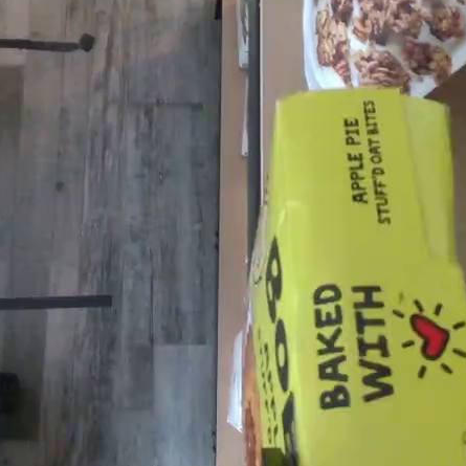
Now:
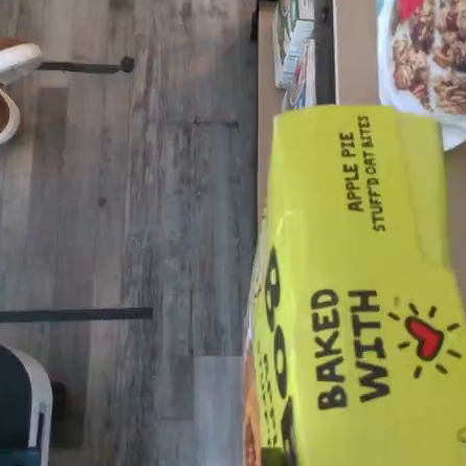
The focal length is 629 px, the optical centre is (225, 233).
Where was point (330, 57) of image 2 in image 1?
[257, 30]
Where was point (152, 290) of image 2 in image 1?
[111, 277]
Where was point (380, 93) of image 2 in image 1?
[305, 70]
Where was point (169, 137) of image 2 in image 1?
[130, 119]
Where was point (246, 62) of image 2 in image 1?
[211, 41]
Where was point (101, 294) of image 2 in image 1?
[58, 281]
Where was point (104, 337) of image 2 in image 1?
[61, 326]
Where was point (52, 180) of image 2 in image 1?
[8, 163]
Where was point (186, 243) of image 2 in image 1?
[147, 228]
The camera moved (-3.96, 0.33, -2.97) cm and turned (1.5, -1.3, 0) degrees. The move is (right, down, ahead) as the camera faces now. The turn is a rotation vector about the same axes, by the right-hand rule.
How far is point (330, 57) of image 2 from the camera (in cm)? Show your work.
In image 1: (257, 30)
Lens distortion: small
Without the rotation = (257, 30) rotated by (-1.5, 1.3, 0) degrees = (271, 48)
Shift in x = 271 - 330 = -59 px
Pixels from centre = 271 - 225 = 46 px
Depth = (focal length * move right - pixels from centre * move ahead) / shift = (629 * (-3.96) - 46 * (-2.97)) / (-59) = (-2490.84 - (-136.62)) / (-59) = -2354.22 / (-59) = 39.9 cm
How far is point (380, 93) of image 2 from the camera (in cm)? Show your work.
In image 1: (305, 70)
Lens distortion: small
Without the rotation = (305, 70) rotated by (-1.5, 1.3, 0) degrees = (319, 87)
Shift in x = 319 - 380 = -61 px
Pixels from centre = 319 - 225 = 94 px
Depth = (focal length * move right - pixels from centre * move ahead) / shift = (629 * (-3.96) - 94 * (-2.97)) / (-61) = (-2490.84 - (-279.18)) / (-61) = -2211.66 / (-61) = 36.3 cm
